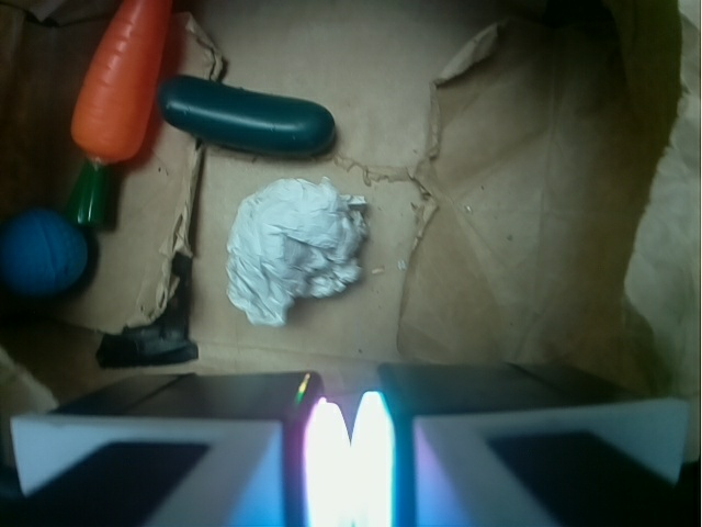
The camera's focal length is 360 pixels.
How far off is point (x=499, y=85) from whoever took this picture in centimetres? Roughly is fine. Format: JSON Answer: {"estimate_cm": 14}
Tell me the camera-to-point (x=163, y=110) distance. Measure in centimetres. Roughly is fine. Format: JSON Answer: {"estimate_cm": 14}
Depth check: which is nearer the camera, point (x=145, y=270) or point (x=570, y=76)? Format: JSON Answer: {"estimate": "point (x=570, y=76)"}
